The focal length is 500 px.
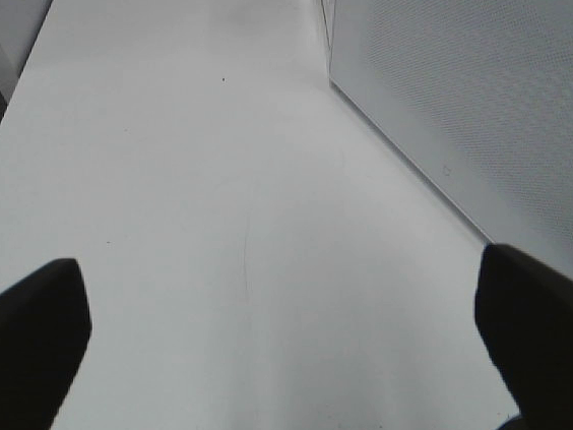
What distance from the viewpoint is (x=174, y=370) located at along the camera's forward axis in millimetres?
368

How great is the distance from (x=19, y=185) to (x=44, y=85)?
0.149 metres

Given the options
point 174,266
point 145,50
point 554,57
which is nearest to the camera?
point 554,57

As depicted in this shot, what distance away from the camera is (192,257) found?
0.424 metres

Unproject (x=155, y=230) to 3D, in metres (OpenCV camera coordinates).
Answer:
(-0.115, 0.013, 0.441)

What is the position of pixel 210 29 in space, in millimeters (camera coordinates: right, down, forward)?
(-95, -232, 622)

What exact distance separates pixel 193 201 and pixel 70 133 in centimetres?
16.5

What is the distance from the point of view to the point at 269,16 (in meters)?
0.638

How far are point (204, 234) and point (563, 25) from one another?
30.2cm

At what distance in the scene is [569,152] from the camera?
30.6cm

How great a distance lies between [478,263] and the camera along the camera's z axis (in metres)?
0.417

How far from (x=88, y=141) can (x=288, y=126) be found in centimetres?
20.3

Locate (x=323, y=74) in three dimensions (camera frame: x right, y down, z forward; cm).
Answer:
(4.2, -16.0, 56.5)

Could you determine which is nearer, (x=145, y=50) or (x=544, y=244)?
(x=544, y=244)

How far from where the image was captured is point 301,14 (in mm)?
638

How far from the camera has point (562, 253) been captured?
346 millimetres

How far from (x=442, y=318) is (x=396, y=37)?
0.745 ft

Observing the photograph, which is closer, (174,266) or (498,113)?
(498,113)

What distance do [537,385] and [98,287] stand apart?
0.369 m

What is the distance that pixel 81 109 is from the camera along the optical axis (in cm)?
53.9

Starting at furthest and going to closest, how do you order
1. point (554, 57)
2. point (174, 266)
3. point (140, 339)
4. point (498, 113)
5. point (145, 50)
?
point (145, 50)
point (174, 266)
point (140, 339)
point (498, 113)
point (554, 57)

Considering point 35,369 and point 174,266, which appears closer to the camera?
point 35,369

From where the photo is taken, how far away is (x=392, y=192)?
462 mm
